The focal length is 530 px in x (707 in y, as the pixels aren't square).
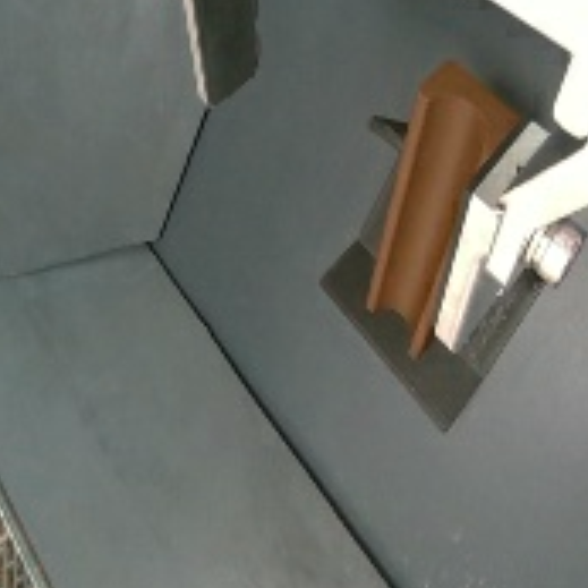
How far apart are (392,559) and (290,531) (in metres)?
0.084

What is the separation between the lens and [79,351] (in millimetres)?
503

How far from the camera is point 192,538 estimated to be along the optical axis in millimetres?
439

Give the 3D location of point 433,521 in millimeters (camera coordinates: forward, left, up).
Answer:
(403, -106, -130)

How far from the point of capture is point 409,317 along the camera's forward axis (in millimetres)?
373

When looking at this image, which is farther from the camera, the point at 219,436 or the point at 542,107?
the point at 219,436

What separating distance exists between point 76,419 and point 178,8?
28.4 centimetres

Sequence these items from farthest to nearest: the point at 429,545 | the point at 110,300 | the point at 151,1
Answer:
the point at 110,300 > the point at 151,1 > the point at 429,545

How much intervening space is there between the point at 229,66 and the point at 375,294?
22.3cm

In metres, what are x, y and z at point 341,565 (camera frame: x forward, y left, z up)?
(0.425, -0.038, -0.163)

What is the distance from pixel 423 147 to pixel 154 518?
0.319 metres

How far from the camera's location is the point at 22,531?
45.2 cm

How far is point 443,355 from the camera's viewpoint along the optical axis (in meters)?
0.369

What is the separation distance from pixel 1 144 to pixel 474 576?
1.571 ft

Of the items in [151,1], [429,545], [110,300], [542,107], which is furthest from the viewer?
[110,300]

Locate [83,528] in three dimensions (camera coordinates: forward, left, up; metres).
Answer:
(0.447, 0.176, -0.147)

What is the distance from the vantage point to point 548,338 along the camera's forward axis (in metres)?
0.343

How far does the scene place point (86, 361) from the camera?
19.64 inches

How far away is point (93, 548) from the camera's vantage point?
44.1 cm

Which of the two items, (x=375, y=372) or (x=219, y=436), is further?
(x=219, y=436)

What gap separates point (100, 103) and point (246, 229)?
0.500 feet

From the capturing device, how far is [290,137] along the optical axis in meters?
0.436

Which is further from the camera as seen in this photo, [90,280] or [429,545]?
[90,280]
